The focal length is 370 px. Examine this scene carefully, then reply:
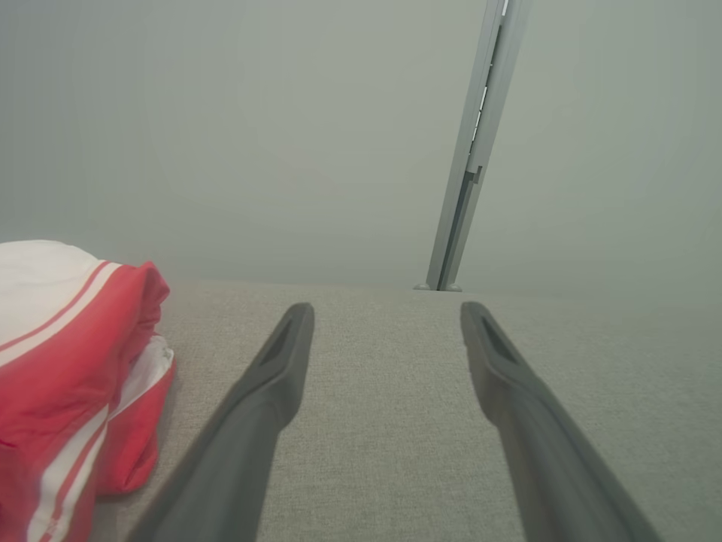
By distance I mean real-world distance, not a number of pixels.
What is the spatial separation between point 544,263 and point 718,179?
1.362 feet

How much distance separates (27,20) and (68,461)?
0.65 meters

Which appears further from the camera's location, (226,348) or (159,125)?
(159,125)

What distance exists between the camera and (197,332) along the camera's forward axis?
1.111 ft

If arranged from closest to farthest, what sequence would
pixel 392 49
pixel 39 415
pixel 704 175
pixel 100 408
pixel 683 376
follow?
pixel 39 415 < pixel 100 408 < pixel 683 376 < pixel 392 49 < pixel 704 175

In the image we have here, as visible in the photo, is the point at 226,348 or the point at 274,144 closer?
the point at 226,348

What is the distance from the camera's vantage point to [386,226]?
2.352 feet

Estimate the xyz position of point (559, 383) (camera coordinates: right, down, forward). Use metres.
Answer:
(0.175, 0.100, 0.317)

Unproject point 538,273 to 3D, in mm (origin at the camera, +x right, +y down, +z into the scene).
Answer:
(392, 7, 795)

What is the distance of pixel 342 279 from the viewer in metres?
0.76

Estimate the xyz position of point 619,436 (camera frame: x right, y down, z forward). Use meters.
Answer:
(0.196, 0.127, 0.267)

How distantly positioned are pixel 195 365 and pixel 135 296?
9.8 cm

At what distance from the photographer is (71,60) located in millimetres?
543

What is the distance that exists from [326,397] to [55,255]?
0.21 meters

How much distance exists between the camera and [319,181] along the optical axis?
0.67 meters

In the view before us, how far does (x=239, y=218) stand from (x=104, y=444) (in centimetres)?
53.8

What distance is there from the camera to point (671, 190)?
2.361ft

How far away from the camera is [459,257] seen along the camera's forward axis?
0.77 m

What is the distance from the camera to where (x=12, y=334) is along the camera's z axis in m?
0.19

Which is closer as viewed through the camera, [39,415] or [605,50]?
[39,415]

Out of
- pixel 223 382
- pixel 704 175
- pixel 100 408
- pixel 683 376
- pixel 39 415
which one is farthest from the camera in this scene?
pixel 704 175

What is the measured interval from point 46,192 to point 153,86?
0.853 ft

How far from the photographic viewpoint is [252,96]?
0.60 m
